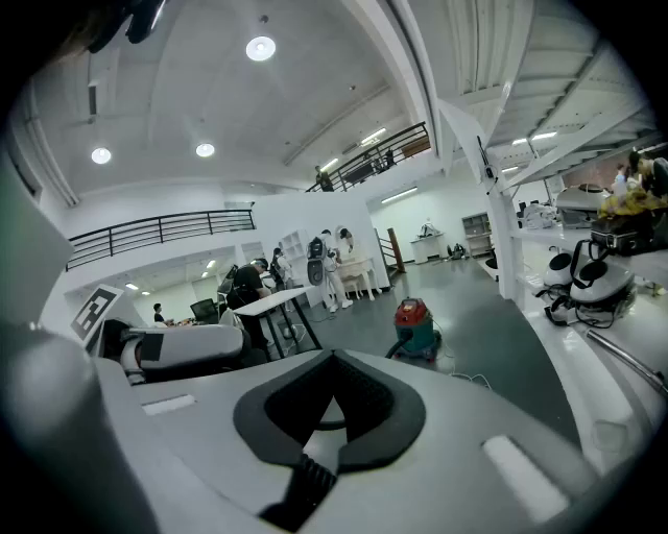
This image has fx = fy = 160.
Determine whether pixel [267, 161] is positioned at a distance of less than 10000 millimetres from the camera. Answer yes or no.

yes

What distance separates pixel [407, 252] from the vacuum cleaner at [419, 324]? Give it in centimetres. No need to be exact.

461

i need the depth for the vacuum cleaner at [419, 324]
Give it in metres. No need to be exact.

1.07

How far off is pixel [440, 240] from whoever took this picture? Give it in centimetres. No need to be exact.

435

